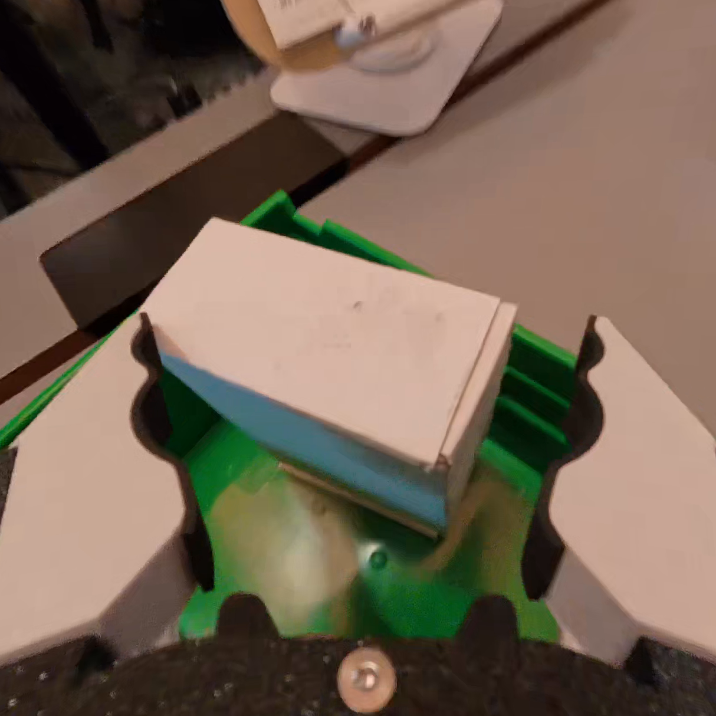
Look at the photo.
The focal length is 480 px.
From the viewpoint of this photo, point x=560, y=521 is 2.8 in away.
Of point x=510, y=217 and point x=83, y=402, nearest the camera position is point x=83, y=402.
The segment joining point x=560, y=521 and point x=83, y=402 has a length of 3.5 in.
